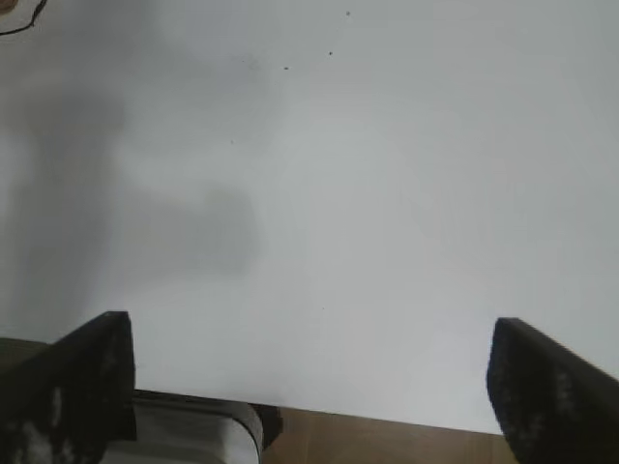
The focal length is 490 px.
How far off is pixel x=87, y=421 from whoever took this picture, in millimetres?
Maybe 99 mm.
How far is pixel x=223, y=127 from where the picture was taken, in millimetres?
Approximately 381 mm.
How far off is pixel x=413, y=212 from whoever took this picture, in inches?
Roughly 15 in.
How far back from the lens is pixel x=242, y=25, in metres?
It's 0.39 m away.
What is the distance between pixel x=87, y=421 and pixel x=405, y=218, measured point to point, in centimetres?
Roughly 30 cm in a straight line.
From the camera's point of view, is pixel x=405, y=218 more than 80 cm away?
No
